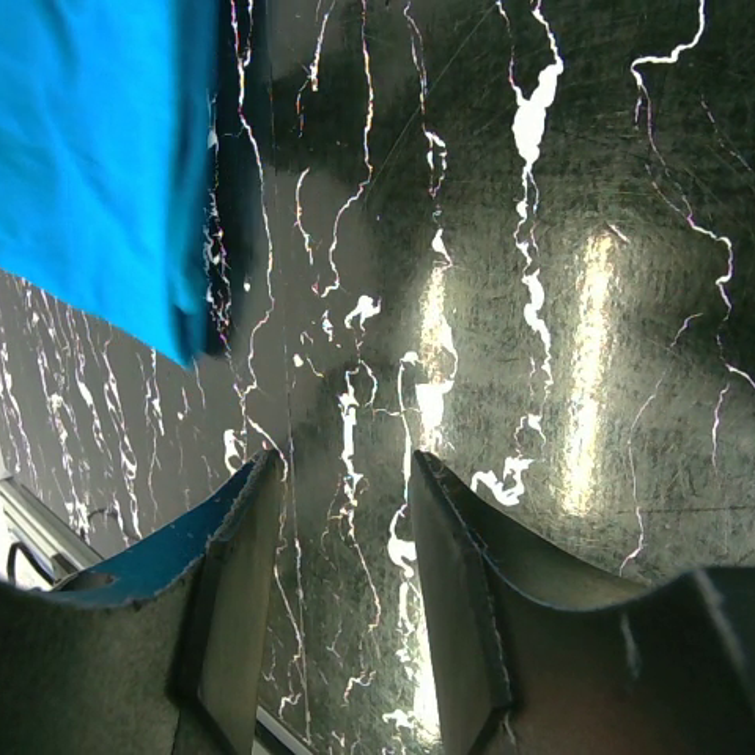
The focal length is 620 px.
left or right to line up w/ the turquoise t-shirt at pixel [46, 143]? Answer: left
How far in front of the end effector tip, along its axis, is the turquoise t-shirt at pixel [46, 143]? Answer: 22.0 centimeters
